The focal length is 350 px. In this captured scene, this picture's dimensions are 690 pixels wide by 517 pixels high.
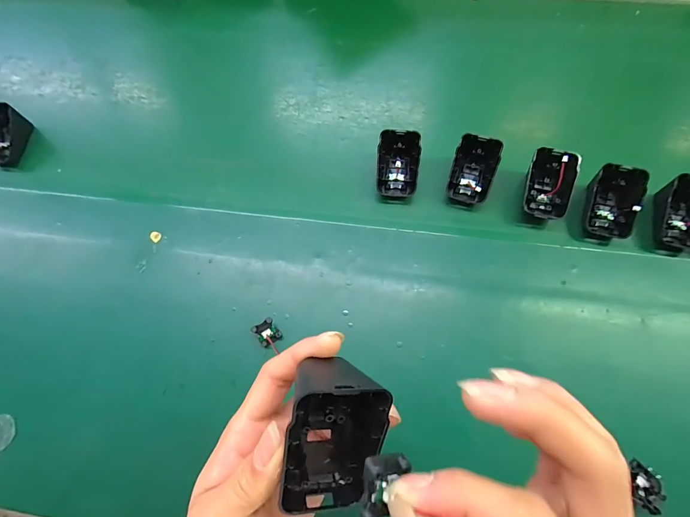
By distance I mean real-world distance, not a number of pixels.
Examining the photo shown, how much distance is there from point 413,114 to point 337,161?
0.374ft

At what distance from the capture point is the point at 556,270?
349 millimetres

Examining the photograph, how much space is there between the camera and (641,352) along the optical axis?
31.7cm

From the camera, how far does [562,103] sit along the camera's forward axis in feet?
2.73

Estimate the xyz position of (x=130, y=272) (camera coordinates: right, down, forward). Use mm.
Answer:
(-222, 15, 364)

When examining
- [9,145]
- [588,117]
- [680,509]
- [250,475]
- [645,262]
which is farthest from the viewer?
[588,117]

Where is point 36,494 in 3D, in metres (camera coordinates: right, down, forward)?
(-0.265, 0.203, 0.304)

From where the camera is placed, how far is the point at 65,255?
14.60 inches

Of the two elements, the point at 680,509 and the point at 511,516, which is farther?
the point at 680,509

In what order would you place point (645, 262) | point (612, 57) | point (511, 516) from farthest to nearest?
point (612, 57) > point (645, 262) > point (511, 516)

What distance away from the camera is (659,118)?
755mm

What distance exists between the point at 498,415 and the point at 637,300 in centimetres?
31.4

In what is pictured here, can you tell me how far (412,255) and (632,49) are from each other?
0.74m

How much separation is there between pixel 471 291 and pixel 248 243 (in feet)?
0.76

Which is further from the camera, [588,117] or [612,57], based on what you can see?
[588,117]

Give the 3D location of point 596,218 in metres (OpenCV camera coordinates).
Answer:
(0.259, -0.041, 0.365)

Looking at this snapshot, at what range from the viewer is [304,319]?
341mm

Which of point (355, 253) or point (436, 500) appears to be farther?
point (355, 253)

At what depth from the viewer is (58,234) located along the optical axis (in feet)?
1.24

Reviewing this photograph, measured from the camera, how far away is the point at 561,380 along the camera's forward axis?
0.31 m

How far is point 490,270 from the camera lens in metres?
0.35

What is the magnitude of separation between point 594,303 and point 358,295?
22.2cm

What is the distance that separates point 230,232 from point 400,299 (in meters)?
0.19
